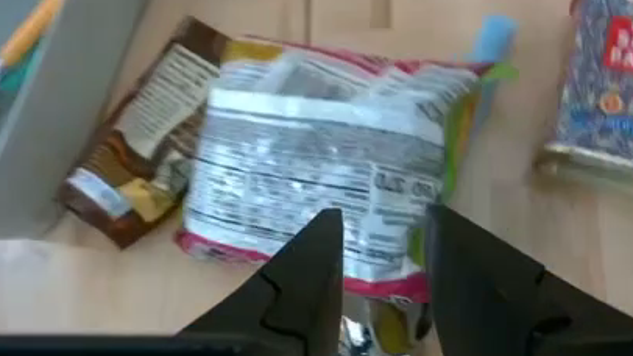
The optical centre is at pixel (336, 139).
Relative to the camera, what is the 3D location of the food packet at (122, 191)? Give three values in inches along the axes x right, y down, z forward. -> [-4.0, 1.0, 9.3]
